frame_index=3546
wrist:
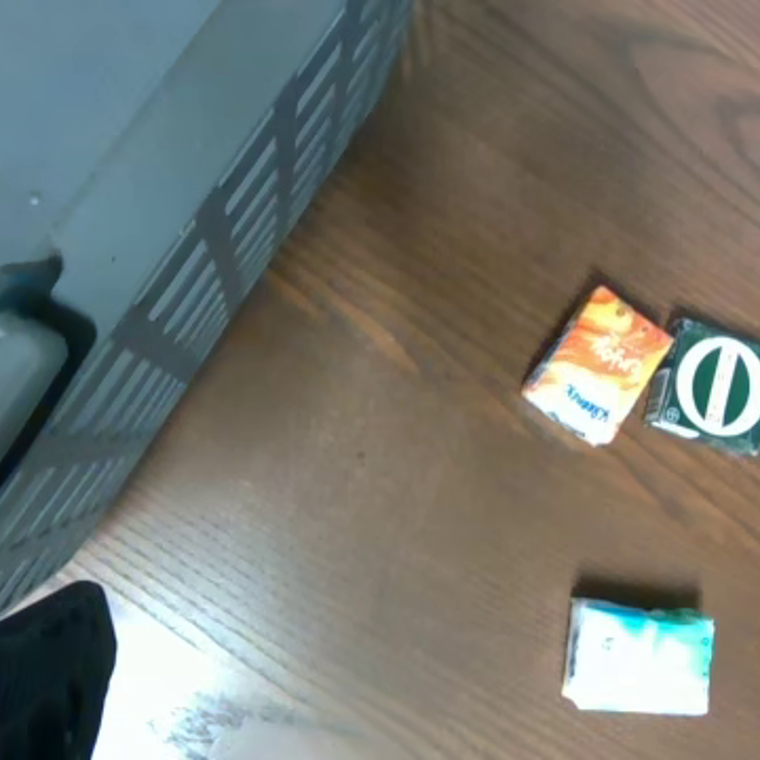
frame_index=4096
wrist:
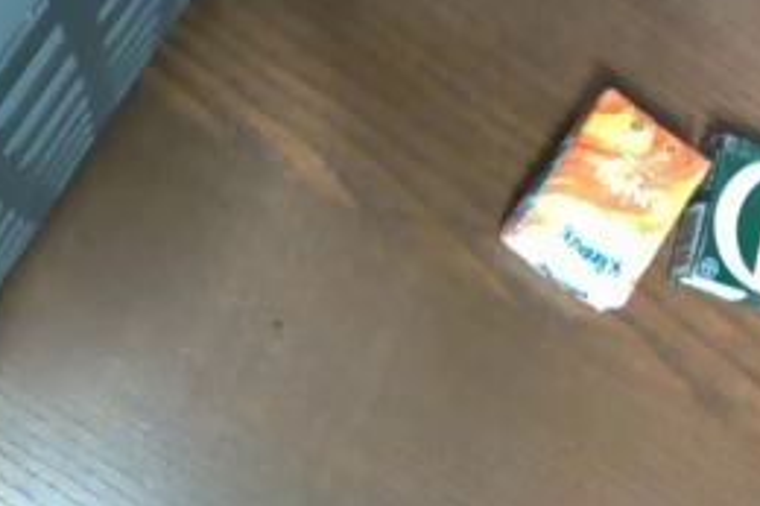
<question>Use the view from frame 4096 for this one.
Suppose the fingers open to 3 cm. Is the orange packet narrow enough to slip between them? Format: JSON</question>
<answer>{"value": false}</answer>
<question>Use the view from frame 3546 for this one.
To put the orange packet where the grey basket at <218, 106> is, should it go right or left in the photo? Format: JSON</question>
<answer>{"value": "left"}</answer>
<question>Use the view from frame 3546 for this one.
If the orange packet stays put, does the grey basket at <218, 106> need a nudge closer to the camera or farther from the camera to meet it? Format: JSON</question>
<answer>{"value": "farther"}</answer>
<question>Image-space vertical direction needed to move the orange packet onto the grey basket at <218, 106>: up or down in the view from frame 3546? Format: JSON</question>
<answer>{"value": "up"}</answer>
